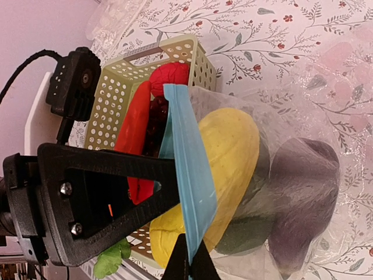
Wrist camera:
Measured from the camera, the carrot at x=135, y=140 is 22.9 centimeters away.
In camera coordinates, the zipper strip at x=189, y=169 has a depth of 9.1 centimeters.
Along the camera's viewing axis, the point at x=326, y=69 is 21.4 centimeters out.
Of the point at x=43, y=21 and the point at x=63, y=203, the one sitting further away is the point at x=43, y=21.
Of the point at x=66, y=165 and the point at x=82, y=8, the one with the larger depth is the point at x=82, y=8.
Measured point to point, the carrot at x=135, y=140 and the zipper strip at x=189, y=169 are 15.3 centimeters apart.
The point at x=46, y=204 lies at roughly 7.7 centimeters from the camera.
